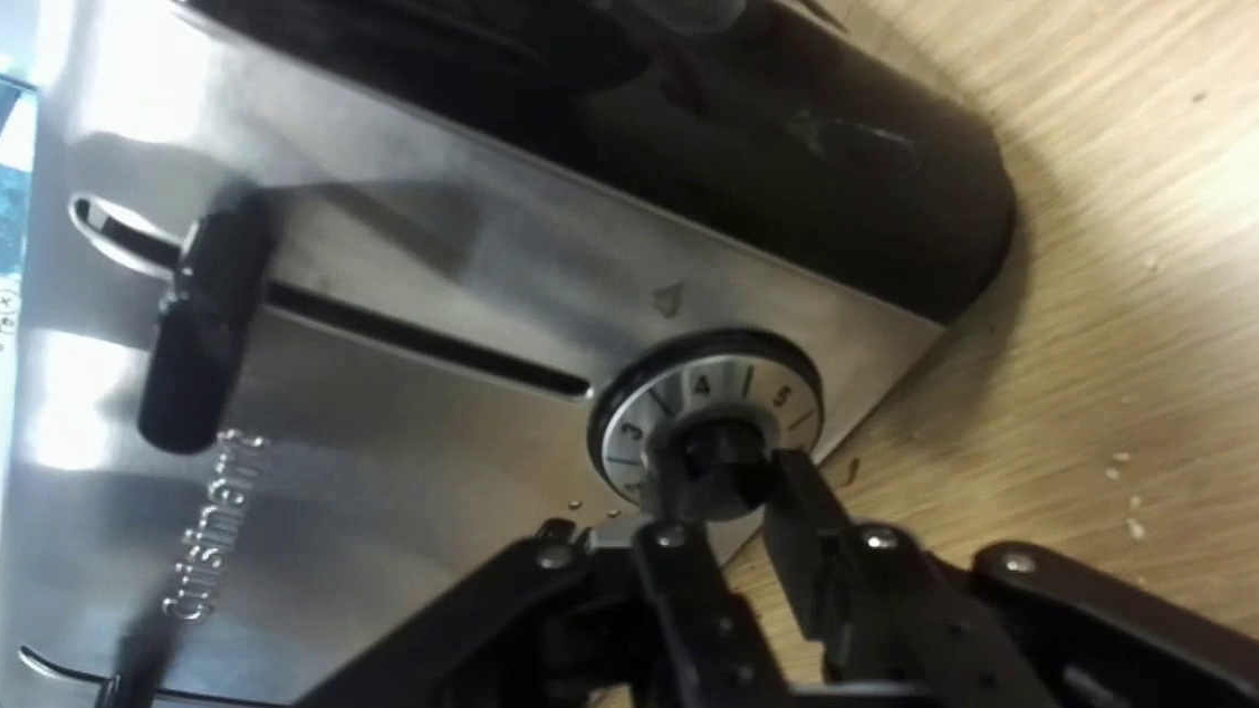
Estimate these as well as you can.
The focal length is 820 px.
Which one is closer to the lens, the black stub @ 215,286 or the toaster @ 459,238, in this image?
the black stub
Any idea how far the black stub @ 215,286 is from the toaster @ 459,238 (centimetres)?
3.9 centimetres
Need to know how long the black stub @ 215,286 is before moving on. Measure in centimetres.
3.8 centimetres
